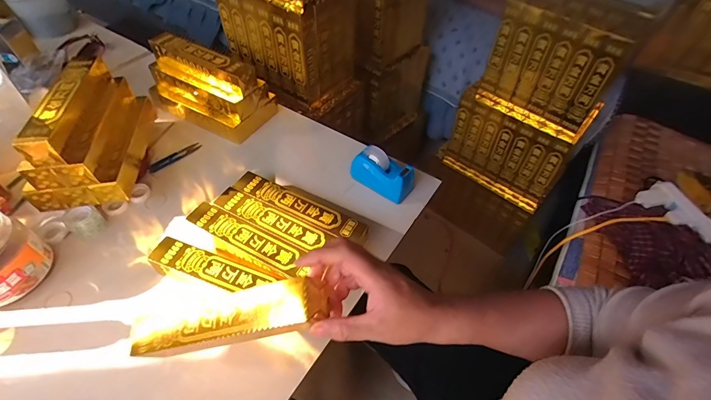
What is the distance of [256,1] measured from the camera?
76.0 centimetres

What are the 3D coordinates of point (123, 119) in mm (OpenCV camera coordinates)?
(-404, -139, 642)

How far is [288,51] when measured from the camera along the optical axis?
0.782 metres

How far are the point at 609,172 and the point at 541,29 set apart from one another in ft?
1.481

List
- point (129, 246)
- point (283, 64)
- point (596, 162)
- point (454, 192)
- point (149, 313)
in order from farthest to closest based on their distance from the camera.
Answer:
point (454, 192)
point (596, 162)
point (283, 64)
point (129, 246)
point (149, 313)

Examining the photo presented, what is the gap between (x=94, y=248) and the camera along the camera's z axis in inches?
22.54

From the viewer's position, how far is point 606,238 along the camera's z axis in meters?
0.822

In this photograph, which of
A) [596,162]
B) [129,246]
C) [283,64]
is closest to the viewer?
[129,246]

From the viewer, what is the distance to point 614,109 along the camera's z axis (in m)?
0.982

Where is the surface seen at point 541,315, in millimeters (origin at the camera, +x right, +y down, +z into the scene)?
(195, 121, 370)

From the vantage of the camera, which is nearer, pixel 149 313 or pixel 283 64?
pixel 149 313

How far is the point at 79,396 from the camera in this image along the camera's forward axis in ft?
1.462

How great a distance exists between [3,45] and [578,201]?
1.392 metres

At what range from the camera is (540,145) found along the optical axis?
898mm

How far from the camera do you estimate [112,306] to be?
51.5cm

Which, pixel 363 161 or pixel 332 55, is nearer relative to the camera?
pixel 363 161

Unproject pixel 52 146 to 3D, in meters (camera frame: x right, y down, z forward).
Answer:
(-0.408, -0.072, 0.499)

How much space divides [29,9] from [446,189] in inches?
47.45

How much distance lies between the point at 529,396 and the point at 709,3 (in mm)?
994

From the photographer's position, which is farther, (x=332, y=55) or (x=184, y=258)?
(x=332, y=55)

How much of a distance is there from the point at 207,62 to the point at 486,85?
0.662 metres

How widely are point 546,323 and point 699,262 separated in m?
0.615

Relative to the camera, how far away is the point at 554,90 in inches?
32.14
